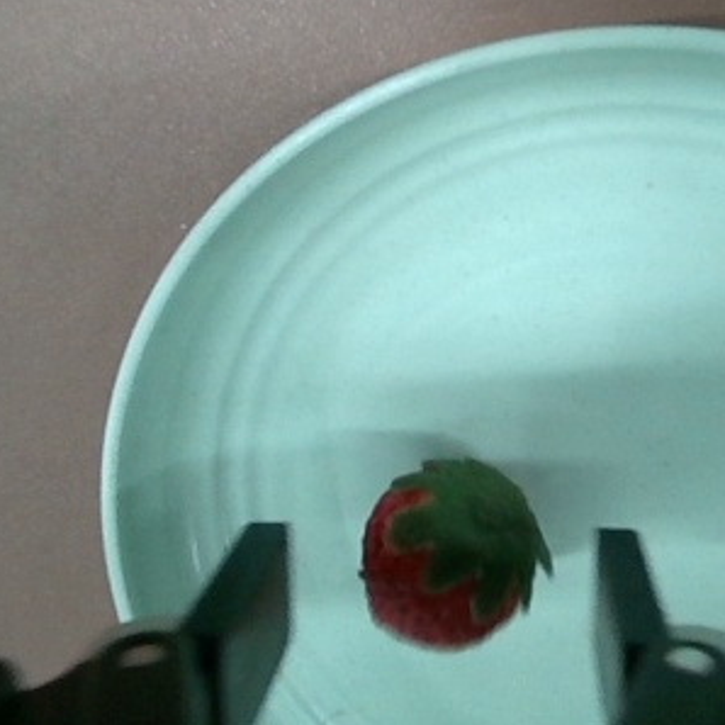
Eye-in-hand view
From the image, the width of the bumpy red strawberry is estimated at 4 cm.
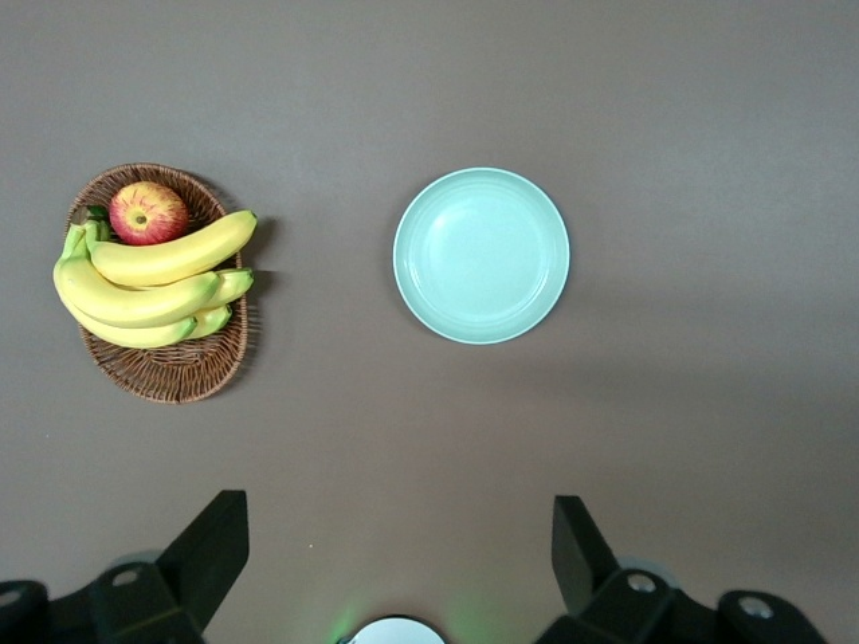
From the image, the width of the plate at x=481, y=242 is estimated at 20 cm.
